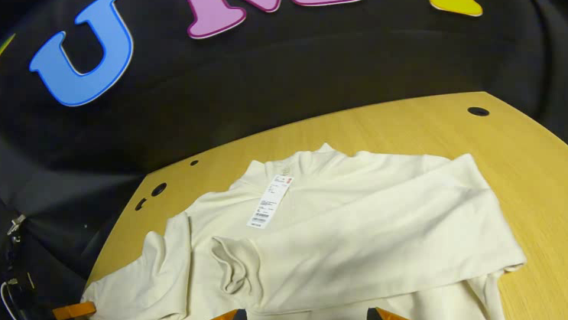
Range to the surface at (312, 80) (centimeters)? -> 55.8
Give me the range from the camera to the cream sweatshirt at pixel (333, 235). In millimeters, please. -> 291
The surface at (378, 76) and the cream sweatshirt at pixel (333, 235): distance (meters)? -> 0.470
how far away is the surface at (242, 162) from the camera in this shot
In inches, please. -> 22.3
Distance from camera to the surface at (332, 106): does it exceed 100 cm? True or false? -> false
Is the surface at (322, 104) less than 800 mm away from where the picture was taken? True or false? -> true
